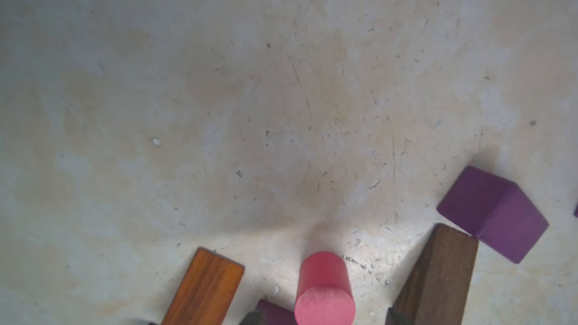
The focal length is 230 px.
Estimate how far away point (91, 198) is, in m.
0.125
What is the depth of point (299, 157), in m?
0.122
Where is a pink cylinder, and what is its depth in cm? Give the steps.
Position in the image: (326, 311)
Opposite edges: (296, 301), (350, 290)
Size in the image = sqrt((350 - 296)^2 + (301 - 290)^2) = 55 px
Actual size ≈ 2.6 cm
Depth = focal length * actual size / size in the image = 230 * 2.6 / 55 = 10.9 cm
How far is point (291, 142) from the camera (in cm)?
12.0
